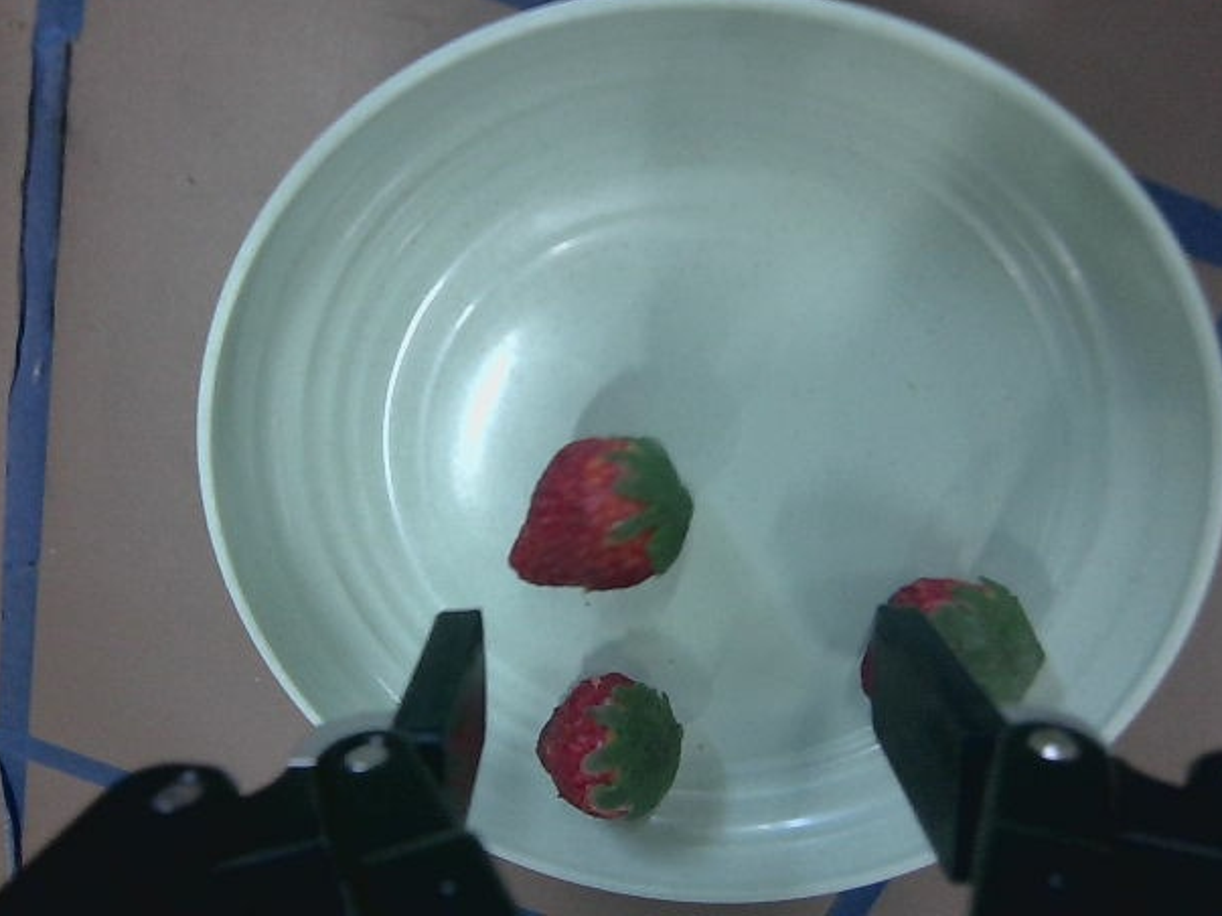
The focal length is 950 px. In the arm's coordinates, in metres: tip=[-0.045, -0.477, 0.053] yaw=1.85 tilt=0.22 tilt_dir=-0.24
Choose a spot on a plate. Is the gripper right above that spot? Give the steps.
Plate: at (769, 232)
Going straight down, the gripper lands at: (693, 526)
Gap right in the image ~ 0.014 m
Gap up in the image ~ 0.062 m
Image right, in the arm's axes = (cos(yaw), sin(yaw)) = (cos(1.85), sin(1.85)) = (-0.276, 0.961)
Image up, in the arm's axes = (-sin(yaw), cos(yaw)) = (-0.961, -0.276)
Move = gap right * image right + gap up * image up = 0.014 * (-0.276, 0.961) + 0.062 * (-0.961, -0.276) = (-0.063, -0.004) m
Target = tip + move = (-0.045, -0.477) + (-0.063, -0.004) = (-0.108, -0.481) m
Distance to move = sqrt((-0.063)**2 + (-0.004)**2) = 0.063 m
Lined up (within 0.02 m)? 0.063 >= 0.02, so no
